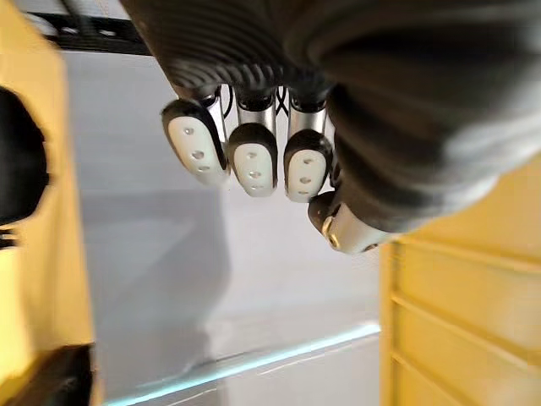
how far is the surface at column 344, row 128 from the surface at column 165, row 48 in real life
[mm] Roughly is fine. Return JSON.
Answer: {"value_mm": 50}
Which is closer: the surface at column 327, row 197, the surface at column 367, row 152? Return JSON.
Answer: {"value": "surface at column 367, row 152"}
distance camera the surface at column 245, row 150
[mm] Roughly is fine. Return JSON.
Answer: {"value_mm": 98}
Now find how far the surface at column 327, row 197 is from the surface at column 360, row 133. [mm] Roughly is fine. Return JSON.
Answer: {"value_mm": 41}
